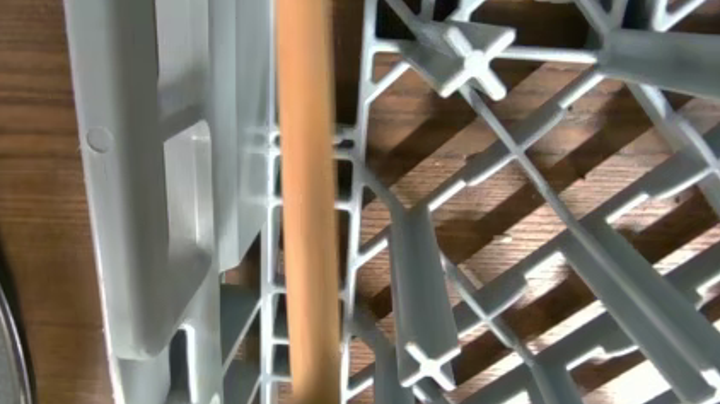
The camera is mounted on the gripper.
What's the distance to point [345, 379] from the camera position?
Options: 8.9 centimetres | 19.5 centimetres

19.5 centimetres

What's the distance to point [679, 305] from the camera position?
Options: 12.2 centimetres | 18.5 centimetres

12.2 centimetres

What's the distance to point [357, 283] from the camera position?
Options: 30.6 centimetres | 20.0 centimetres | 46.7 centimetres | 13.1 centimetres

20.0 centimetres

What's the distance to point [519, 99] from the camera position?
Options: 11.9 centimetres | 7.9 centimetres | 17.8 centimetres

17.8 centimetres

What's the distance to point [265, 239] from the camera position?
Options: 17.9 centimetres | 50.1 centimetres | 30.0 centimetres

17.9 centimetres

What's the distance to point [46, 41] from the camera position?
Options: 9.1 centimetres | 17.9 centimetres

17.9 centimetres

